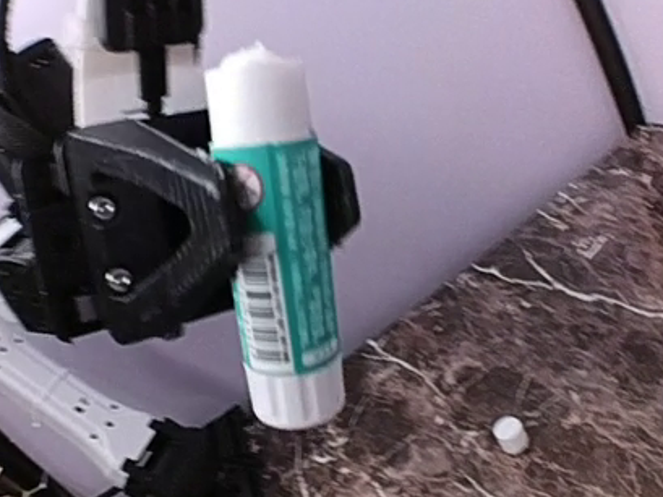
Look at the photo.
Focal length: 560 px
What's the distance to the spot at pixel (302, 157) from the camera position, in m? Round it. 0.11 m
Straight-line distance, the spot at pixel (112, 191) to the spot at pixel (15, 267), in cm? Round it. 17 cm
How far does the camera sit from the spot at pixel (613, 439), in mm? 383 mm
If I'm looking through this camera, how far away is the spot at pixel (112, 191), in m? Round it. 0.15 m
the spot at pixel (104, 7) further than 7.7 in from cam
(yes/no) no
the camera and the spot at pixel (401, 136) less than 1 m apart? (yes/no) yes
